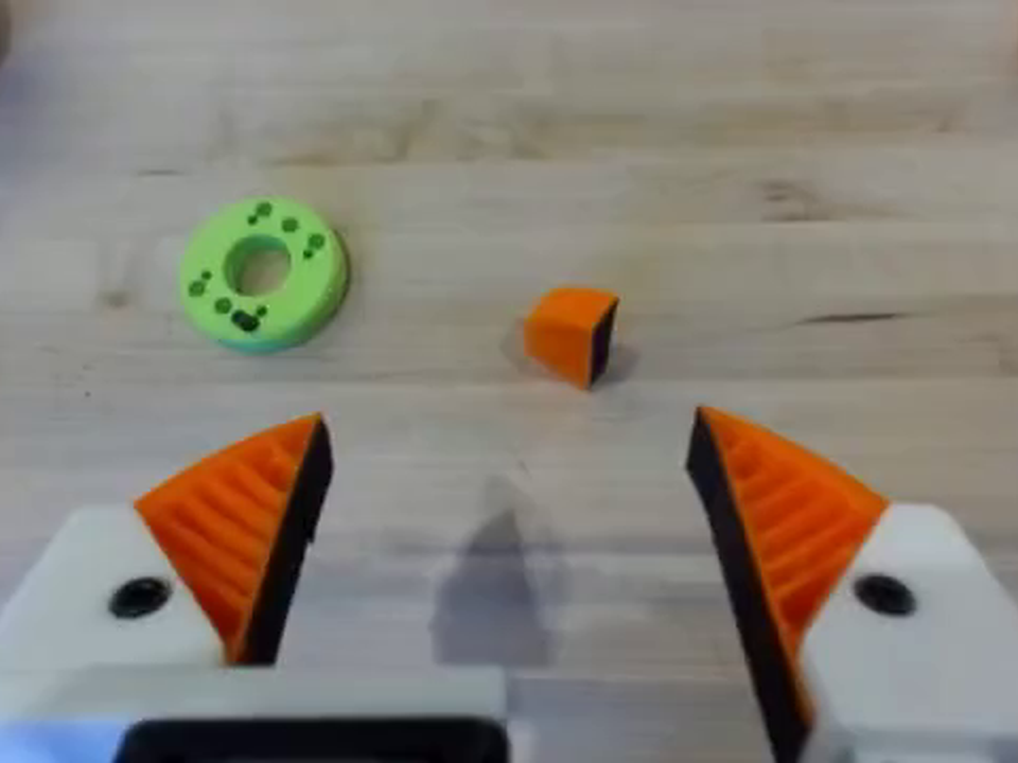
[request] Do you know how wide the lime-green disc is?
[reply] Approx. 91 mm
